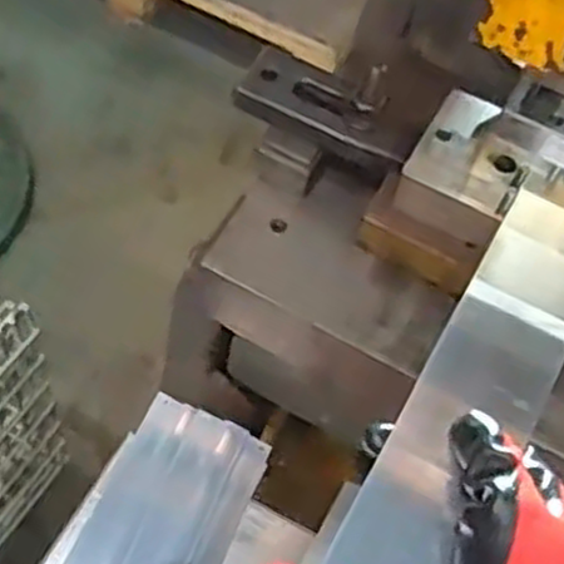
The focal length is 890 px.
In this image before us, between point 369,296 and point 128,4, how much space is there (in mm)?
1113

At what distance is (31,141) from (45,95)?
0.260 feet

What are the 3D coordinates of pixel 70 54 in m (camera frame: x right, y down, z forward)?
(-0.354, -0.377, 1.511)

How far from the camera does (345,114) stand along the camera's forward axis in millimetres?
567

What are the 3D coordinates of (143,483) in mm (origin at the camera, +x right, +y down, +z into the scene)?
(-97, 141, 606)

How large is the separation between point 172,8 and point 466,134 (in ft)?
3.50

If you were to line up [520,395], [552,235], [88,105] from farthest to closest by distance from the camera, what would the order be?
1. [88,105]
2. [552,235]
3. [520,395]

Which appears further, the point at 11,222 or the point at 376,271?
the point at 11,222

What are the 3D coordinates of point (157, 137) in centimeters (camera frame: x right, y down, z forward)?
(-21.2, -24.2, 152.6)

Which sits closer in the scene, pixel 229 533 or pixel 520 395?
pixel 520 395

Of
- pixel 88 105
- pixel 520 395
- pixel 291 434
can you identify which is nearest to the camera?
pixel 520 395

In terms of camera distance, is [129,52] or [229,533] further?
[129,52]

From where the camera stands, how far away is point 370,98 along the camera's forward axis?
54.9 centimetres

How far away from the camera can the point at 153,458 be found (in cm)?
61.7

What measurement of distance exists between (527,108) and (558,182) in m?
0.09

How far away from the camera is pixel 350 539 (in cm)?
41.7

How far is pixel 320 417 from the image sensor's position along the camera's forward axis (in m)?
0.66

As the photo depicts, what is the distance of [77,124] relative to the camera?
1513 mm

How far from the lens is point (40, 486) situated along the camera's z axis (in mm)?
992

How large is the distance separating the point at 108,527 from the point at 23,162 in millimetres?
922

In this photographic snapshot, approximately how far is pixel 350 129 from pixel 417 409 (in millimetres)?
197

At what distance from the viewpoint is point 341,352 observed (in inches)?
25.63

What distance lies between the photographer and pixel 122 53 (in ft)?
5.00
